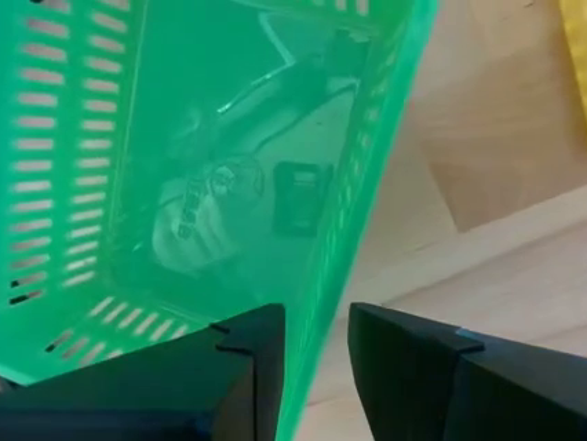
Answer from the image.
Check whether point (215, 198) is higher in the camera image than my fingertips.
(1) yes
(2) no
(1)
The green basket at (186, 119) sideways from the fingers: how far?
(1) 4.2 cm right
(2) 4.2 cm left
(2)
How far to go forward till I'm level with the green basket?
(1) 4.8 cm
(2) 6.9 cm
(2)
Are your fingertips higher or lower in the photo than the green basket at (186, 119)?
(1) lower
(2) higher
(1)
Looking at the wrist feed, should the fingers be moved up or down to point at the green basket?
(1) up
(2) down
(1)
